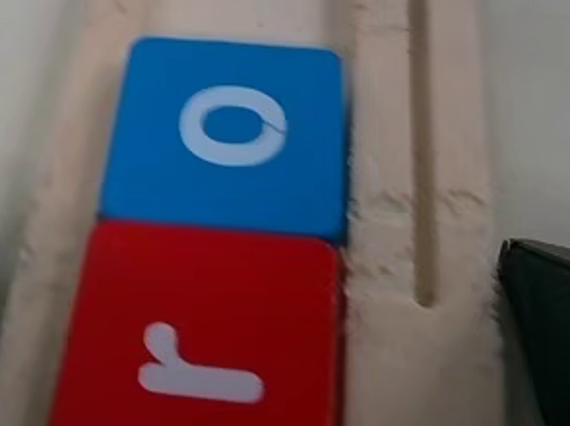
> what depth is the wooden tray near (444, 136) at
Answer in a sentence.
I'd estimate 110 mm.
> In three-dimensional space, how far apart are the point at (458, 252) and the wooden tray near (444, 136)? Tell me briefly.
Just about 18 mm.
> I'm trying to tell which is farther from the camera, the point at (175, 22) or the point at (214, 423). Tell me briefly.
Probably the point at (175, 22).
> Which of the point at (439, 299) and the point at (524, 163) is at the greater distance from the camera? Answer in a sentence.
The farther one is the point at (524, 163).
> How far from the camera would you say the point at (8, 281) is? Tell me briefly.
Around 103 mm.
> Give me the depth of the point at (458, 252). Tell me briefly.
Approximately 101 mm.
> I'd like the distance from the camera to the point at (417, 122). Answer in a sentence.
It's about 111 mm away.
